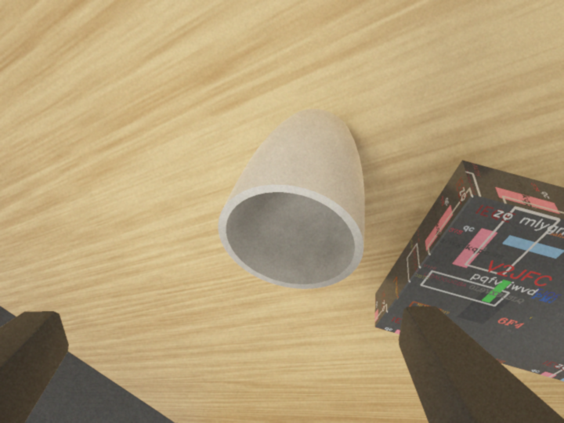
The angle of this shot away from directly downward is 43°.
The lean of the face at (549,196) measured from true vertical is 0°.
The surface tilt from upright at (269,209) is 5°.
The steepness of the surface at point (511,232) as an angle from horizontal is 0°.
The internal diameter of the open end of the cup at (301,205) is 54 millimetres.
